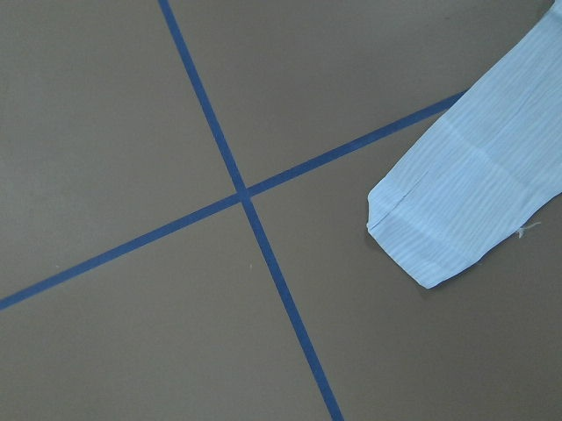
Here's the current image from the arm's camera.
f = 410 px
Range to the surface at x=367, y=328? 381mm
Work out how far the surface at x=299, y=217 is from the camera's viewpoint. 400mm
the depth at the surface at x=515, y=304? 372mm
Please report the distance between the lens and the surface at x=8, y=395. 403mm
